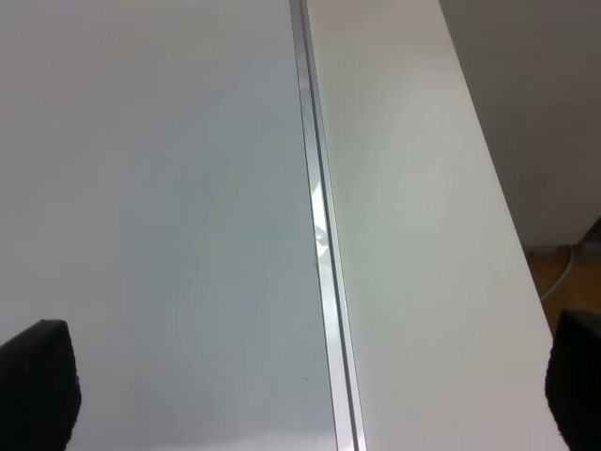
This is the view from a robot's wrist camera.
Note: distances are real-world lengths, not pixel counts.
1. Find the distance between the spot at pixel 513,239 and the spot at pixel 171,255. Roughly is fine.
263 mm
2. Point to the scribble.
Not in frame
